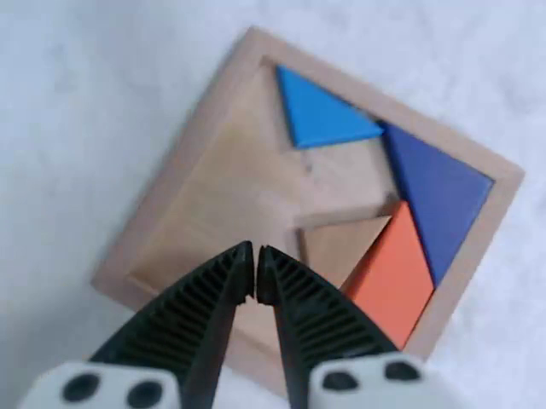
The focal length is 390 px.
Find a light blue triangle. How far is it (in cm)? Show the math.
Position in the image: (322, 116)
Opposite edges: (300, 148), (332, 94)
Span in pixels = √((332 - 300)² + (148 - 94)²) = 63 px
Real span ≈ 2.5 cm
Depth = focal length · real span / span in pixels = 390 · 2.5 / 63 = 15.5 cm
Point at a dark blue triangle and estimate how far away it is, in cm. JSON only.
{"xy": [439, 199], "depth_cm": 15.0}
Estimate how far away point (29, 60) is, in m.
0.166
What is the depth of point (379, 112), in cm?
15.4
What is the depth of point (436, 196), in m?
0.150
